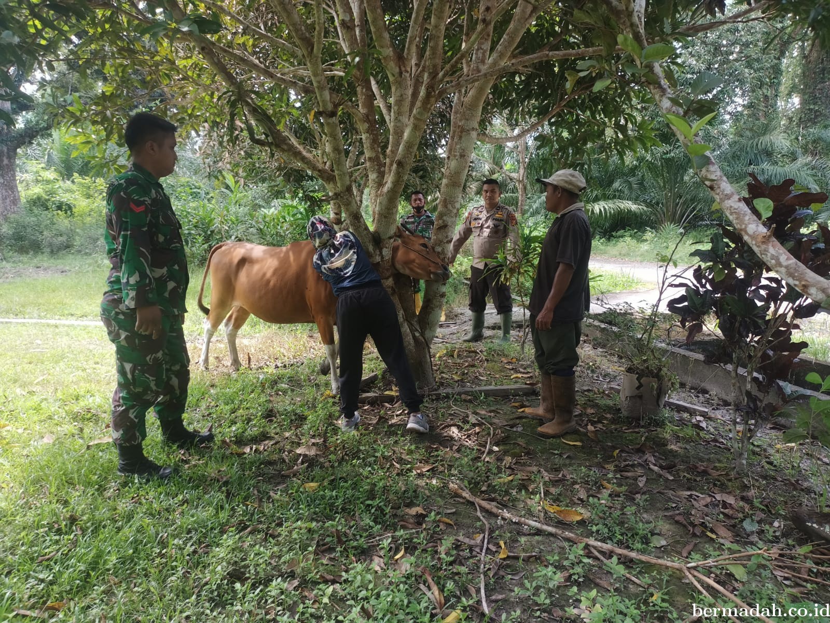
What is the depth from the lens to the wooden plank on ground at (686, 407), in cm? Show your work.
Edge pixels: (664, 401), (708, 413)
True size across the line of sight: about 41.1 cm
Size in the image = sqrt((708 - 664)^2 + (413 - 401)^2) = 46 px
Focal length: about 470 px
Depth = focal length * true size / size in the image = 470 * 41.1 / 46 = 419.9 cm
